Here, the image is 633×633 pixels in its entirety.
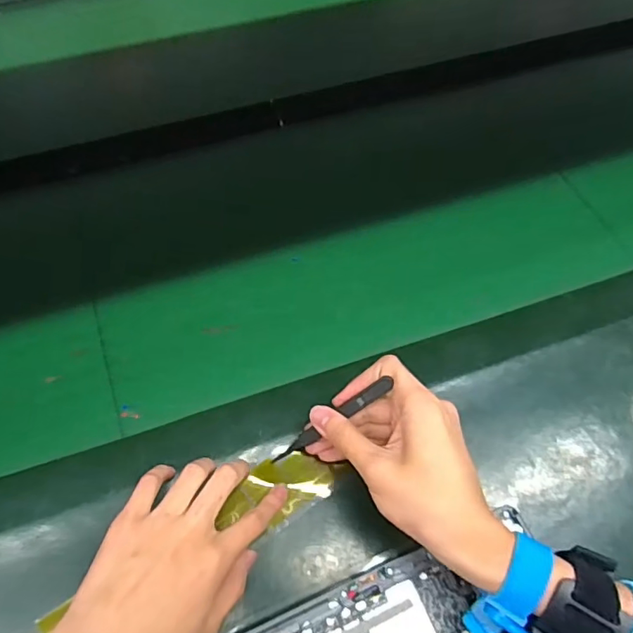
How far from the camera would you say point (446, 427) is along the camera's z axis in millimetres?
322

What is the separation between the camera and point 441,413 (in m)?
0.324

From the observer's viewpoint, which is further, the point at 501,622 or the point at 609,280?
the point at 609,280

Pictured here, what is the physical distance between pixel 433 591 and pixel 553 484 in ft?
0.442

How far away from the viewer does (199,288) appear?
48.0 centimetres

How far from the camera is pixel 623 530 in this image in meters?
0.406

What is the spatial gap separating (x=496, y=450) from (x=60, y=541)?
0.334m

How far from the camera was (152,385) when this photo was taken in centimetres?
42.0

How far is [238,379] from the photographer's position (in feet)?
1.410

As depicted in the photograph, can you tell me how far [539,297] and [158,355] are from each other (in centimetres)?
34.3

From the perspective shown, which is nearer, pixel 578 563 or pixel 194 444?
pixel 578 563

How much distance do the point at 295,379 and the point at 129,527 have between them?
0.178 metres

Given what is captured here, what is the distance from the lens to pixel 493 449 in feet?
1.377

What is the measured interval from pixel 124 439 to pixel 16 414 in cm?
10.1

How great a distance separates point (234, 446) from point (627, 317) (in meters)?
0.364

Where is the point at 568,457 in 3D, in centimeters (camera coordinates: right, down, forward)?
(19.4, 11.2, 42.8)

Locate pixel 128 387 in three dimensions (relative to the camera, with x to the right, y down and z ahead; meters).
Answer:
(-0.160, 0.060, 0.414)

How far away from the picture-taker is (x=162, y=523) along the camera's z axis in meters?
0.304

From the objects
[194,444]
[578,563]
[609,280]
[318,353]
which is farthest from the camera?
[609,280]

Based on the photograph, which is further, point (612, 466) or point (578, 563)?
point (612, 466)

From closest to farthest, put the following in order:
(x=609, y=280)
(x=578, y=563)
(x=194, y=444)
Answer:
1. (x=578, y=563)
2. (x=194, y=444)
3. (x=609, y=280)

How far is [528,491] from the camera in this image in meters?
0.409

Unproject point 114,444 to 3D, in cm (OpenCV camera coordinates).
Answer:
(-16.1, 10.2, 38.7)
